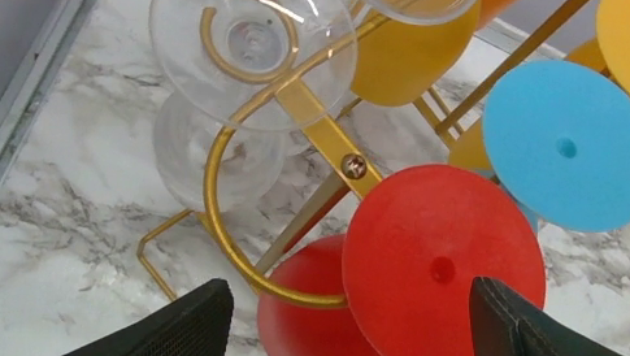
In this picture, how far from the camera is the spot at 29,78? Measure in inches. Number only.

20.7

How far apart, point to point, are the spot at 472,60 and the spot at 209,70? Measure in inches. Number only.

19.9

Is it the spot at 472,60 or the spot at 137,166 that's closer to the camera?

spot at 137,166

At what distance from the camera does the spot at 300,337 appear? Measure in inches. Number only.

10.6

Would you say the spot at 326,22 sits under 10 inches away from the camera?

yes

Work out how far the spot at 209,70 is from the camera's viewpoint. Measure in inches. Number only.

7.6

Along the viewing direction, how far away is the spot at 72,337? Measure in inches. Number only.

18.3

